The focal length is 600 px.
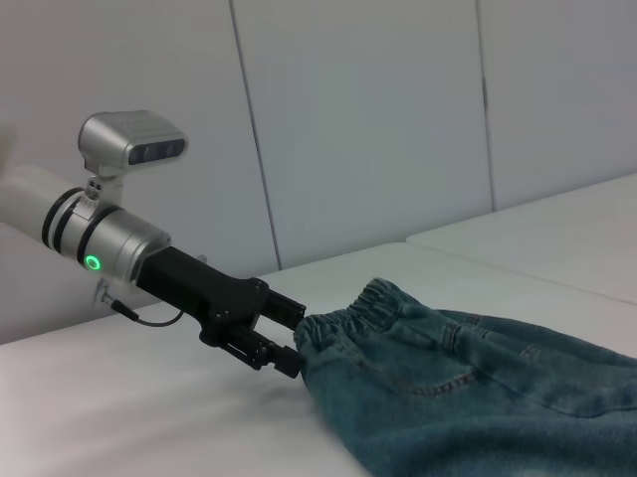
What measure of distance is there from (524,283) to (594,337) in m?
0.157

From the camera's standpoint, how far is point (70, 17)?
2.245 ft

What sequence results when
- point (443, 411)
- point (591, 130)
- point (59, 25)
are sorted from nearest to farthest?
1. point (443, 411)
2. point (59, 25)
3. point (591, 130)

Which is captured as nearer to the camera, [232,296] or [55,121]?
[232,296]

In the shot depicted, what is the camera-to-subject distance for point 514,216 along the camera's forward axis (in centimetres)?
94.6

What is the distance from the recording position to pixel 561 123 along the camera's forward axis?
0.978 metres

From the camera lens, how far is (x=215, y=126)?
772 millimetres

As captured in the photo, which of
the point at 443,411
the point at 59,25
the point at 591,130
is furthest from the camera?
the point at 591,130

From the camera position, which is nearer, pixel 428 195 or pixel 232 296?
pixel 232 296

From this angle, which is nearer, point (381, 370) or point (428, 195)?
point (381, 370)

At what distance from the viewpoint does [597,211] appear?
0.893 meters

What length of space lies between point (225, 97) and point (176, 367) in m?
0.361

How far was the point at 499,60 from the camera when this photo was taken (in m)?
0.906

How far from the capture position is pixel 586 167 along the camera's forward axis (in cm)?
102.0

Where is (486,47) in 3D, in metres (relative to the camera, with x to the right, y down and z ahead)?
(0.237, -0.284, 0.893)

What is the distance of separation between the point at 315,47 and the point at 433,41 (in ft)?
0.589

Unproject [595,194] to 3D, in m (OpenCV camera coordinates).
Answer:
(0.445, -0.075, 1.000)

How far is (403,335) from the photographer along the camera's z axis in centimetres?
50.4

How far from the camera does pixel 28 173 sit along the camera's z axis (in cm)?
45.0

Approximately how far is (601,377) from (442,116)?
21.49 inches

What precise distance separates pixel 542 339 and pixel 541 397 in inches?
2.84

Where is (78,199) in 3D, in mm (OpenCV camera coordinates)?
(-180, -30, 443)

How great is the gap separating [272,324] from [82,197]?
0.263m
